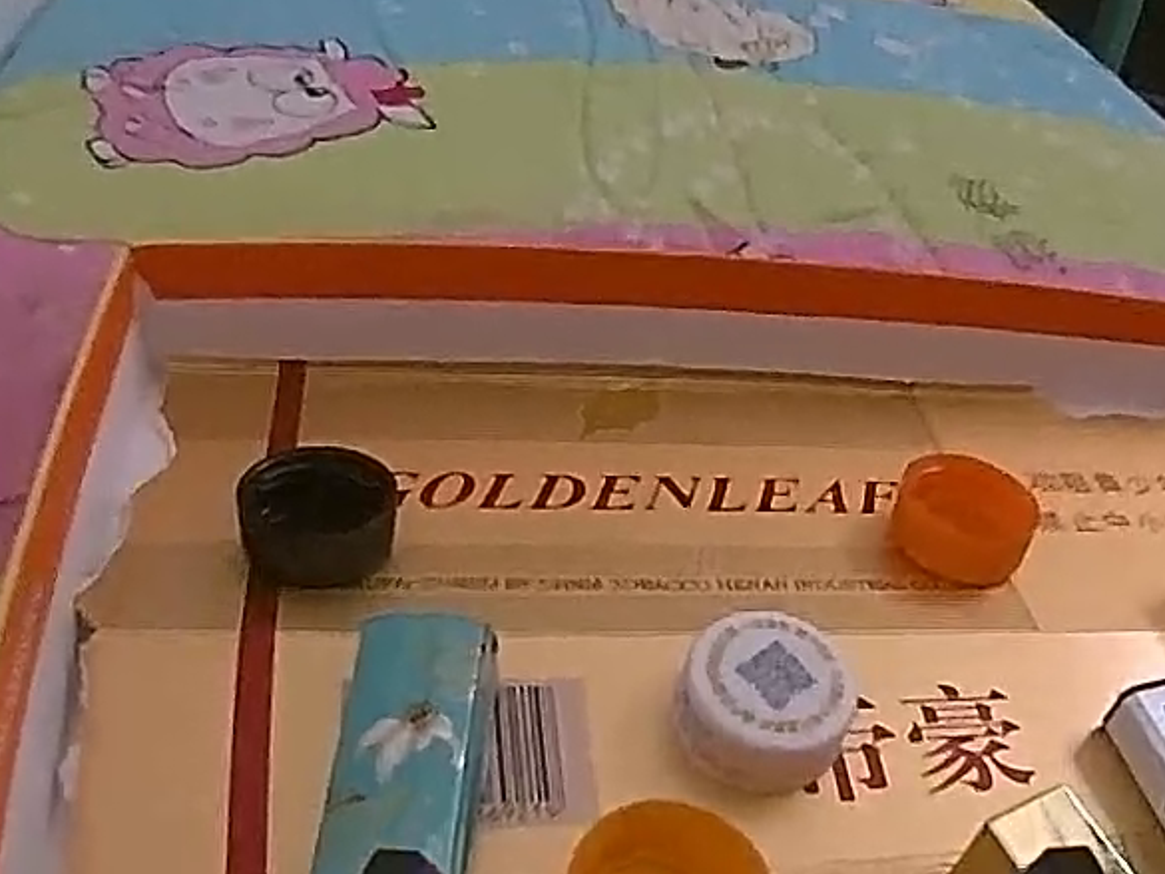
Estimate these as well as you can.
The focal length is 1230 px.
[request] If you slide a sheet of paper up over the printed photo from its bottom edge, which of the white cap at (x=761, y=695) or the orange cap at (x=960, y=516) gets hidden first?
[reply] the white cap
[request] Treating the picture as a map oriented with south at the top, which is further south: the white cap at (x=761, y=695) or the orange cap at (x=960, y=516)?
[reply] the orange cap
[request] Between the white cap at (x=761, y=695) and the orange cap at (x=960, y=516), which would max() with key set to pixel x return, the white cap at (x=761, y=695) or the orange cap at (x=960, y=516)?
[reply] the orange cap
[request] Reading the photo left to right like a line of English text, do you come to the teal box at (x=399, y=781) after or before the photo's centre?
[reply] before
